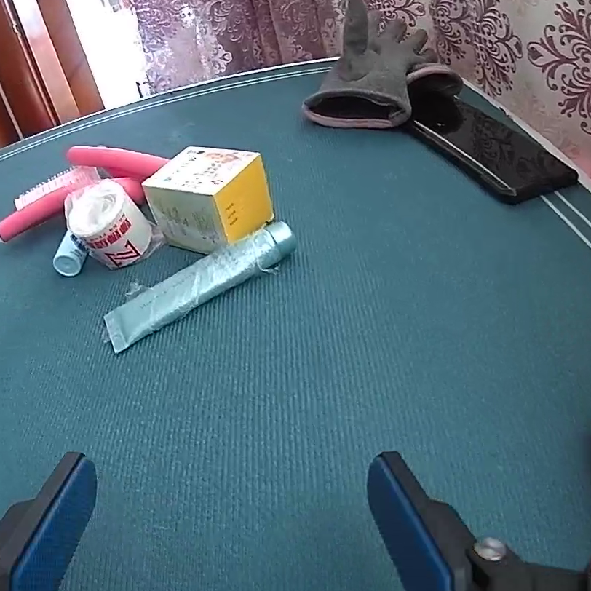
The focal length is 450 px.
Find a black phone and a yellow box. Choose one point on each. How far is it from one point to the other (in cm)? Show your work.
Black phone: pixel (492, 151), depth ≈ 24.6 cm
Yellow box: pixel (209, 197), depth ≈ 21.0 cm
Difference across the image ≈ 19.7 cm
Depth difference = 24.6 - 21.0 = 3.6 cm
Total distance = sqrt(difference across the image^2 + depth difference^2) = sqrt(19.7^2 + 3.6^2) = 20.0 cm
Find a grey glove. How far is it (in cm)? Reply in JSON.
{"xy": [367, 85], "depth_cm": 30.4}
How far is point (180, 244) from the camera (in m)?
0.254
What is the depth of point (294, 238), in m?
0.221
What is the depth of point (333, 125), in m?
0.320
